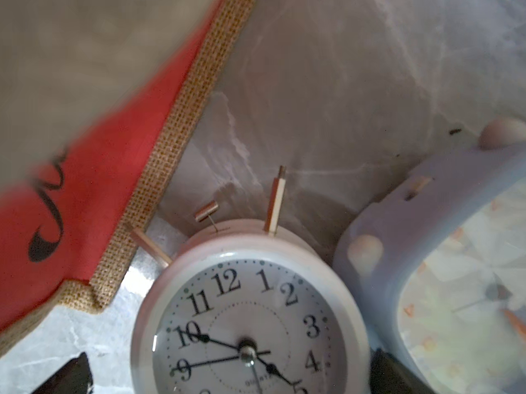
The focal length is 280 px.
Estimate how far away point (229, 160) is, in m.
0.134
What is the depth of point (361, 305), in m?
0.101
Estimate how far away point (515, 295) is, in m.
0.102
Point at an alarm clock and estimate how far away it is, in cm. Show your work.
Pixel: (251, 343)
Endpoints: (133, 385), (351, 295)
Size in the image = √((351 - 133)² + (385 - 295)²) = 236 px
Actual size ≈ 7.9 cm
Depth = focal length · actual size / size in the image = 280 · 7.9 / 236 = 9.4 cm
